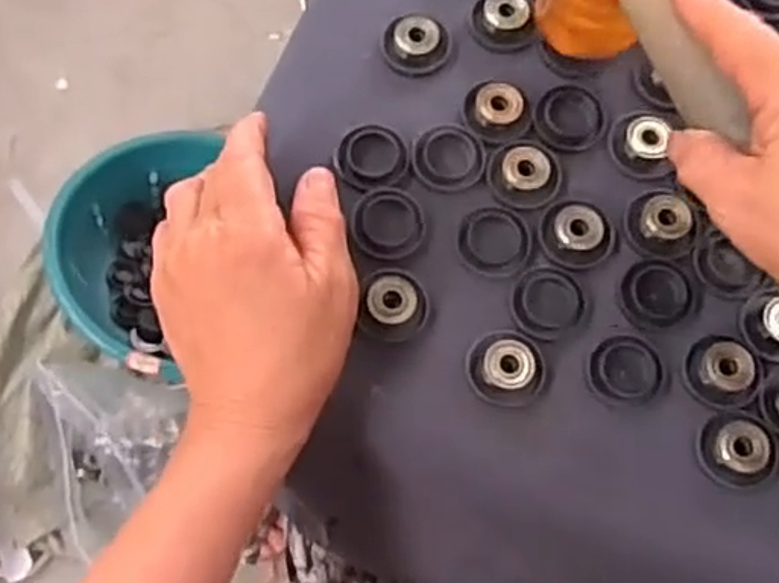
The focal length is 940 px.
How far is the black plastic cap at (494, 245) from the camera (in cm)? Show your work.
Endpoints: (459, 240), (529, 240)
Real size ≈ 3.1 cm
Size in pixels = 529 - 459 = 70 px
Depth = focal length * real size / size in pixels = 940 * 3.1 / 70 = 41.6 cm
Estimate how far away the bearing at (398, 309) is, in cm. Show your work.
Endpoints: (392, 271), (392, 339)
Real size ≈ 2.9 cm
Size in pixels = 339 - 271 = 68 px
Depth = focal length * real size / size in pixels = 940 * 2.9 / 68 = 40.1 cm
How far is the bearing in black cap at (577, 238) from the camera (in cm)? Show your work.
Endpoints: (543, 233), (611, 233)
Real size ≈ 3.0 cm
Size in pixels = 611 - 543 = 68 px
Depth = focal length * real size / size in pixels = 940 * 3.0 / 68 = 41.5 cm
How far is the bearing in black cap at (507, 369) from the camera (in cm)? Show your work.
Endpoints: (469, 369), (545, 369)
Real size ≈ 3.3 cm
Size in pixels = 545 - 469 = 76 px
Depth = focal length * real size / size in pixels = 940 * 3.3 / 76 = 40.8 cm
